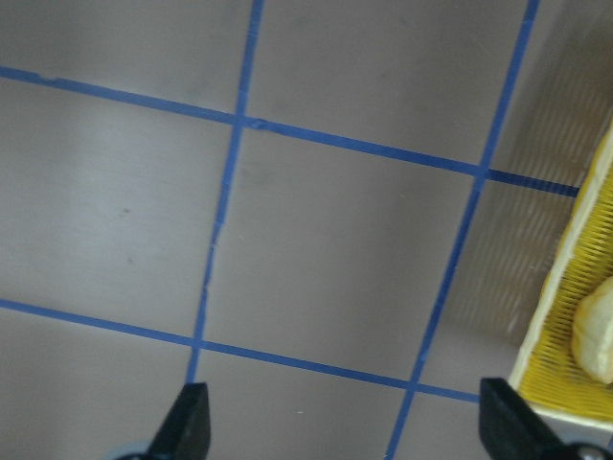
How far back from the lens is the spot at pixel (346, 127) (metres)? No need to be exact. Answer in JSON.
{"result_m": 0.42}
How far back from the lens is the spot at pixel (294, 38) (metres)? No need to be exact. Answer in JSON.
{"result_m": 0.40}
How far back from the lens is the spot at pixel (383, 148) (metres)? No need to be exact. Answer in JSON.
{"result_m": 0.42}
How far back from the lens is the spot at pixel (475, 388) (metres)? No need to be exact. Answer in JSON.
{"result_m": 0.49}
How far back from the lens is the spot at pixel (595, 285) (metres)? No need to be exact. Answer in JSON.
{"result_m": 0.44}
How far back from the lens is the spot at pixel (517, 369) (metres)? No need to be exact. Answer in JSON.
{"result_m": 0.40}
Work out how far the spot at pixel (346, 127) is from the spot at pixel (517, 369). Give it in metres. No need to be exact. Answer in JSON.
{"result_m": 0.27}
